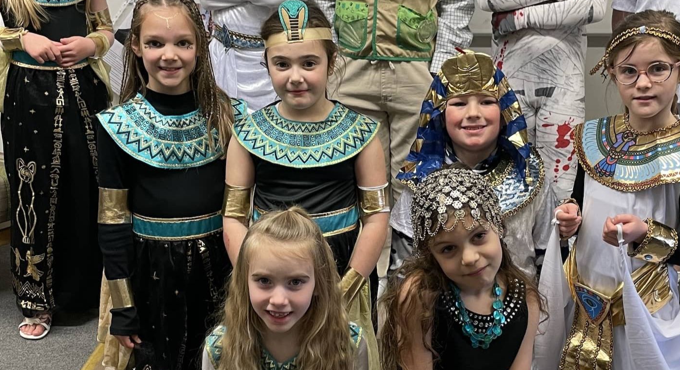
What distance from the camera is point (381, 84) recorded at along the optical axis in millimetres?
2307

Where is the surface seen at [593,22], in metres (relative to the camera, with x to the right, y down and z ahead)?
(0.72, -0.46, 2.27)

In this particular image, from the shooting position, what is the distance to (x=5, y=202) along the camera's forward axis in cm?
267

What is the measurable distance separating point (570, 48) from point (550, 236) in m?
0.62

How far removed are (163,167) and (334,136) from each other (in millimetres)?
411

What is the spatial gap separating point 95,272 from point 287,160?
109 cm

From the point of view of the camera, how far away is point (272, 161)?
5.93ft

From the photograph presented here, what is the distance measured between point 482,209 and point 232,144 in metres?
0.67

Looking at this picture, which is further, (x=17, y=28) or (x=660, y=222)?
(x=17, y=28)

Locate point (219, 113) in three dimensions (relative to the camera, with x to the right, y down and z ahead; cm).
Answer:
(-29, -17, 197)

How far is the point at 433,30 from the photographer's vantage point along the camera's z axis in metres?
2.29

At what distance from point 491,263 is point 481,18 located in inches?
68.2

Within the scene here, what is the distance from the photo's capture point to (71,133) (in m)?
2.44

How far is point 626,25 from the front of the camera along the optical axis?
68.7 inches

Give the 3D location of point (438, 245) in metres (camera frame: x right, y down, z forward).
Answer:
(0.17, 0.11, 1.44)

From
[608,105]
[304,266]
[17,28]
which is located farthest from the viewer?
[608,105]

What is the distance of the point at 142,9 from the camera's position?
1.86 metres

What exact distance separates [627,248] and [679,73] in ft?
1.29

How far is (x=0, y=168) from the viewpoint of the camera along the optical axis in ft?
9.04

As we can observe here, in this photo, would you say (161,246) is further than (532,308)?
Yes

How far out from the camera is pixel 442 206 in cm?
140

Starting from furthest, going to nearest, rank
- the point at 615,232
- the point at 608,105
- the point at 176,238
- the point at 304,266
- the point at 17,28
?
the point at 608,105, the point at 17,28, the point at 176,238, the point at 615,232, the point at 304,266

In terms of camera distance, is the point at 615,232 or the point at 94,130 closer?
the point at 615,232
